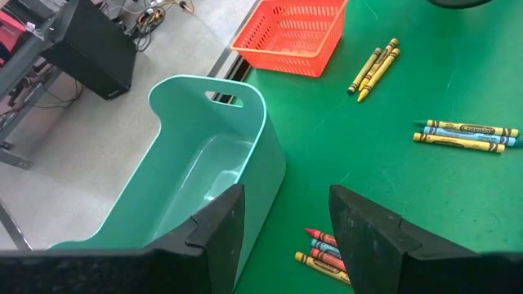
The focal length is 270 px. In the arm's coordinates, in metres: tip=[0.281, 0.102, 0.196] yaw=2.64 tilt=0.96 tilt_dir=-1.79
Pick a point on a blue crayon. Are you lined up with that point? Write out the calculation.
Blue crayon: pixel (329, 249)
Going straight down, the gripper lands at: (348, 265)
Error right in the image ≈ -0.015 m
Error up in the image ≈ 0.016 m
Image right, in the arm's axes = (cos(yaw), sin(yaw)) = (cos(2.64), sin(2.64)) = (-0.877, 0.481)
Image up, in the arm's axes = (-sin(yaw), cos(yaw)) = (-0.481, -0.877)
Move = error right × image right + error up × image up = -0.015 × (-0.877, 0.481) + 0.016 × (-0.481, -0.877) = (0.005, -0.021) m
Goal = tip + move = (0.281, 0.102) + (0.005, -0.021) = (0.286, 0.081) m
Length of the move = √(0.005² + (-0.021)²) = 0.022 m
Lined up (within 0.02 m)? 0.022 ≥ 0.02, so no
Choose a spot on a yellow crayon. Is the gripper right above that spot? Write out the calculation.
Yellow crayon: pixel (435, 139)
Going straight down, the gripper lands at: (348, 265)
Error right in the image ≈ 0.112 m
Error up in the image ≈ 0.118 m
Image right, in the arm's axes = (cos(yaw), sin(yaw)) = (cos(2.64), sin(2.64)) = (-0.877, 0.481)
Image up, in the arm's axes = (-sin(yaw), cos(yaw)) = (-0.481, -0.877)
Move = error right × image right + error up × image up = 0.112 × (-0.877, 0.481) + 0.118 × (-0.481, -0.877) = (-0.155, -0.050) m
Goal = tip + move = (0.281, 0.102) + (-0.155, -0.050) = (0.126, 0.052) m
Length of the move = √((-0.155)² + (-0.050)²) = 0.163 m
Lined up (within 0.02 m)? 0.163 ≥ 0.02, so no
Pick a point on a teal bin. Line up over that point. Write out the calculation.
Teal bin: pixel (215, 150)
Going straight down, the gripper lands at: (348, 265)
Error right in the image ≈ -0.166 m
Error up in the image ≈ 0.168 m
Image right, in the arm's axes = (cos(yaw), sin(yaw)) = (cos(2.64), sin(2.64)) = (-0.877, 0.481)
Image up, in the arm's axes = (-sin(yaw), cos(yaw)) = (-0.481, -0.877)
Move = error right × image right + error up × image up = -0.166 × (-0.877, 0.481) + 0.168 × (-0.481, -0.877) = (0.065, -0.227) m
Goal = tip + move = (0.281, 0.102) + (0.065, -0.227) = (0.346, -0.125) m
Length of the move = √(0.065² + (-0.227)²) = 0.236 m
Already lined up (within 0.02 m)? 0.236 ≥ 0.02, so no
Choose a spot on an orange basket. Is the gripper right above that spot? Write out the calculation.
Orange basket: pixel (288, 37)
Going straight down, the gripper lands at: (348, 265)
Error right in the image ≈ -0.039 m
Error up in the image ≈ 0.361 m
Image right, in the arm's axes = (cos(yaw), sin(yaw)) = (cos(2.64), sin(2.64)) = (-0.877, 0.481)
Image up, in the arm's axes = (-sin(yaw), cos(yaw)) = (-0.481, -0.877)
Move = error right × image right + error up × image up = -0.039 × (-0.877, 0.481) + 0.361 × (-0.481, -0.877) = (-0.139, -0.335) m
Goal = tip + move = (0.281, 0.102) + (-0.139, -0.335) = (0.142, -0.233) m
Length of the move = √((-0.139)² + (-0.335)²) = 0.363 m
Lined up (within 0.02 m)? 0.363 ≥ 0.02, so no
